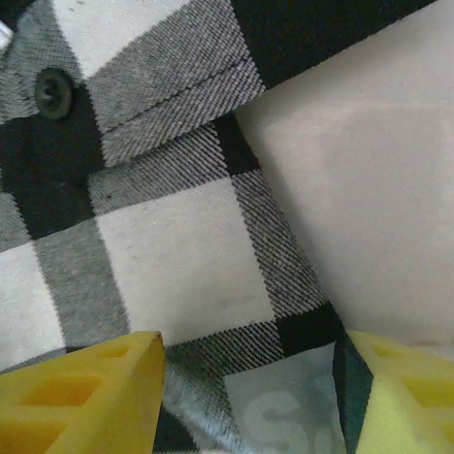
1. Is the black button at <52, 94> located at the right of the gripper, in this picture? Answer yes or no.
No
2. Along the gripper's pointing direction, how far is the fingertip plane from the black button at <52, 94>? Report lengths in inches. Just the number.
1.2
